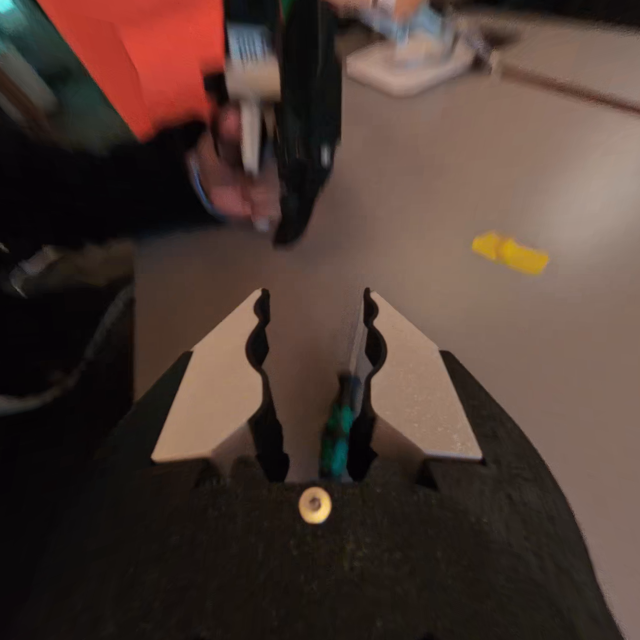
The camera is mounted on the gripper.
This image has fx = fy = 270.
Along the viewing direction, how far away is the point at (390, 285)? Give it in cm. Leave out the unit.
24.4
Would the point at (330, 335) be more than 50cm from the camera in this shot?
no
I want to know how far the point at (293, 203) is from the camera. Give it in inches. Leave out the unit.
6.7
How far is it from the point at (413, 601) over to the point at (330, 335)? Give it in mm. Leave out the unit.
193
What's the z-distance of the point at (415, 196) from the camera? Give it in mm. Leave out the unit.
299
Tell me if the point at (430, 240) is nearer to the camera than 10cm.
no
